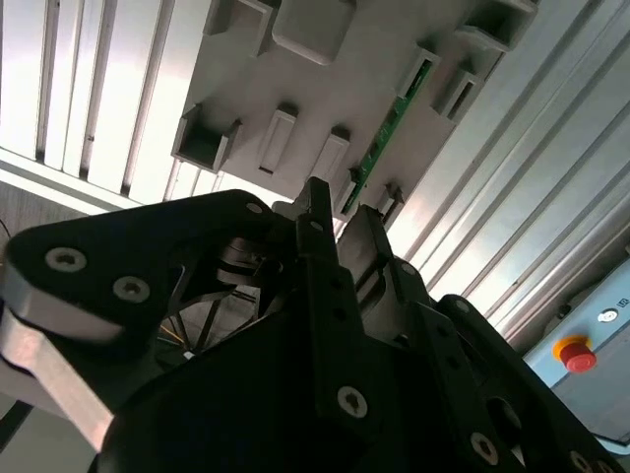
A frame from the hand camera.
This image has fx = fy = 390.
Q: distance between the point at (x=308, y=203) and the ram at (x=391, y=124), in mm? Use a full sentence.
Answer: Taking depth into account, the point at (x=308, y=203) and the ram at (x=391, y=124) are 191 millimetres apart.
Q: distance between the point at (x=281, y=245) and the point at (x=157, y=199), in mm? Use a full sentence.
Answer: Taking depth into account, the point at (x=281, y=245) and the point at (x=157, y=199) are 297 millimetres apart.
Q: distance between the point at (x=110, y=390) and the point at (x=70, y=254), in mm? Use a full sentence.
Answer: Taking depth into account, the point at (x=110, y=390) and the point at (x=70, y=254) are 27 millimetres apart.
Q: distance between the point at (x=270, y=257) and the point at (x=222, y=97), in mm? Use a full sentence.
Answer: Taking depth into account, the point at (x=270, y=257) and the point at (x=222, y=97) are 238 millimetres apart.
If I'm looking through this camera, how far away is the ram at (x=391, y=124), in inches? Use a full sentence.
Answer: The z-distance from the camera to the ram at (x=391, y=124) is 12 inches.
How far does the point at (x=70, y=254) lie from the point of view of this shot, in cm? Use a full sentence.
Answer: The z-distance from the camera to the point at (x=70, y=254) is 7 centimetres.
